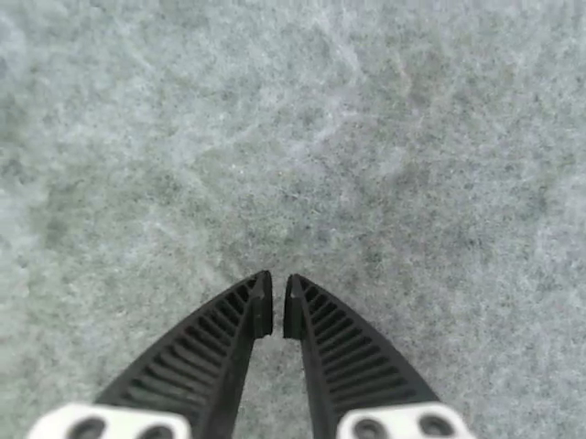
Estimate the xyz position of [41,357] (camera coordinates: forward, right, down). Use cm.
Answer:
(13.0, -7.7, 4.4)

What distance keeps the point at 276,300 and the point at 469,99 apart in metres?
0.103

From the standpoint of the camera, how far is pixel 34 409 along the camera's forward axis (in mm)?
129

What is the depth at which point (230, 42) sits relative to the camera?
0.483 feet

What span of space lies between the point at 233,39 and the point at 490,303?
13.1cm

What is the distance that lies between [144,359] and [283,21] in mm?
121

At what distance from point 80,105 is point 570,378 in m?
0.196

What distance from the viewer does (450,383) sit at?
14.5cm

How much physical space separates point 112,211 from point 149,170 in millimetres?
18

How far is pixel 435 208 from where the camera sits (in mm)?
150

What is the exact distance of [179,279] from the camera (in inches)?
5.40

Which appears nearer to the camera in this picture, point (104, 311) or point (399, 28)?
point (104, 311)

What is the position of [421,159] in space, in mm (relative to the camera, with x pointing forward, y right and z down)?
(151, 48, -20)

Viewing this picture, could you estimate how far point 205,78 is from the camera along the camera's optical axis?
0.475 ft

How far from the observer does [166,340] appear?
3.80 inches

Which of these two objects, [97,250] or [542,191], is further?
[542,191]

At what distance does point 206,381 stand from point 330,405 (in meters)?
0.026

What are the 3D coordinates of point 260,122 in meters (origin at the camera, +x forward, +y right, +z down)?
(0.145, -0.010, -0.033)

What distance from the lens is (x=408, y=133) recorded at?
15.2 centimetres

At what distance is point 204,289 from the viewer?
0.452ft
